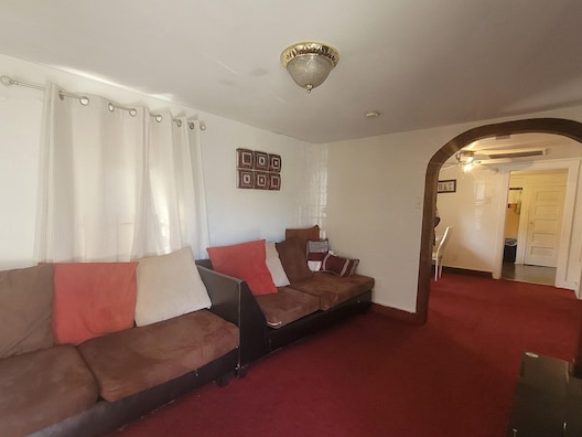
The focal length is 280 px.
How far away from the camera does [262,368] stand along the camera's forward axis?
2.19 meters

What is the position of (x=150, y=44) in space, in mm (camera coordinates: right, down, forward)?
(-782, -956, 1571)

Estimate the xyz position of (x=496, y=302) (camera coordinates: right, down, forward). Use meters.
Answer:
(2.91, 1.21, 3.90)

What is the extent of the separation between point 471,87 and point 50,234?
10.2 feet

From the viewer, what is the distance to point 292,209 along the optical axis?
3.78 meters

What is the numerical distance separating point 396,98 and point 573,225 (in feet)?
15.1

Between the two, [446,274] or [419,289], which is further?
[446,274]

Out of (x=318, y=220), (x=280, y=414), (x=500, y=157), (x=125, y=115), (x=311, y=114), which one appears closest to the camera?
(x=280, y=414)

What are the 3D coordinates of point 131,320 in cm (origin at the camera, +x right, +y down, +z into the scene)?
(-111, 71, 186)

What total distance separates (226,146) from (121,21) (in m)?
1.61

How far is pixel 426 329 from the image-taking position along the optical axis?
9.86 ft

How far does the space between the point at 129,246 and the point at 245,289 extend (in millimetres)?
1062

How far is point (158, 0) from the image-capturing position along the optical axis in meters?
1.22

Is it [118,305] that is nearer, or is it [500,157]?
[118,305]

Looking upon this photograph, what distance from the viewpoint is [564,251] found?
4.70m

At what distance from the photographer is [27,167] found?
1811 millimetres

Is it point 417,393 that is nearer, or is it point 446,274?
point 417,393

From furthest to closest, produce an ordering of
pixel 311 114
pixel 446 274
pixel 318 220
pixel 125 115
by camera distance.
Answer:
pixel 446 274, pixel 318 220, pixel 311 114, pixel 125 115

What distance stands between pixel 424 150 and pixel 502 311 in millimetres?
2366

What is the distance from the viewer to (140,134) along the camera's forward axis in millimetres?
2250

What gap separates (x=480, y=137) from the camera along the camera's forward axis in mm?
2829

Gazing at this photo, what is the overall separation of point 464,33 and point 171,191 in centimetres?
227

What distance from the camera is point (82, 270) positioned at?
1780 millimetres
